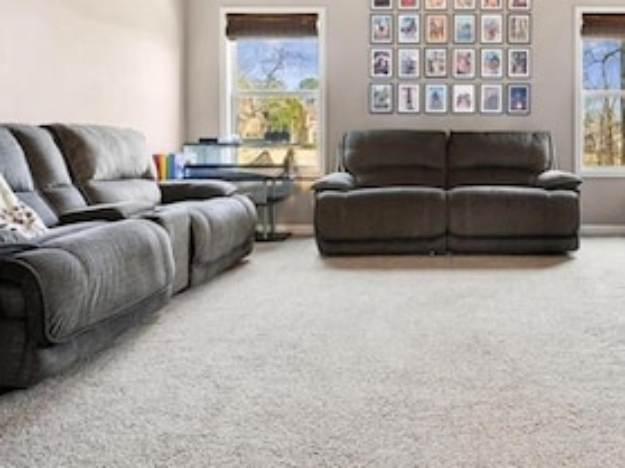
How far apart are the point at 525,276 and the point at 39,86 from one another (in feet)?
9.87

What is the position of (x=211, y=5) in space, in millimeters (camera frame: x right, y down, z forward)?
(-844, -2017, 5575)

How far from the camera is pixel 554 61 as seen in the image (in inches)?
194

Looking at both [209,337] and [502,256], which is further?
[502,256]

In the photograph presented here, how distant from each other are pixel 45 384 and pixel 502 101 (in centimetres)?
403

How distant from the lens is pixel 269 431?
183cm

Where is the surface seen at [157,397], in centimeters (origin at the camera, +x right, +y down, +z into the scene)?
(-43, 48, 214)

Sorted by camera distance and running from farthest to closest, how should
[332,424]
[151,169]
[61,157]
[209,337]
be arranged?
[151,169] → [61,157] → [209,337] → [332,424]

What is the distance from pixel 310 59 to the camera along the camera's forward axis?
5.52m

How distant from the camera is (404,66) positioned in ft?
17.3

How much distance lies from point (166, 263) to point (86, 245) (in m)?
0.53

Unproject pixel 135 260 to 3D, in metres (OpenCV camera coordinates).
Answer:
(-0.64, 0.08, 2.67)

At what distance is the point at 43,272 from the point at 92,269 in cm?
21

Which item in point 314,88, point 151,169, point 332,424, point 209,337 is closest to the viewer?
point 332,424

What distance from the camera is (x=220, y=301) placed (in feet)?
11.0

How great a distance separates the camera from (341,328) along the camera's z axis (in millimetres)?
2772

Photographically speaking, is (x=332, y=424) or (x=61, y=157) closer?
(x=332, y=424)

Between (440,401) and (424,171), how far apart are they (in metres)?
3.23

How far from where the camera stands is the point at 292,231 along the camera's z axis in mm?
5625

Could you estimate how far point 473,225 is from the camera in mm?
4207

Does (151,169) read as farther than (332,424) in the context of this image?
Yes

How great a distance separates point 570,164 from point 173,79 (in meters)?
3.45

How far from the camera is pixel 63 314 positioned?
2232 millimetres
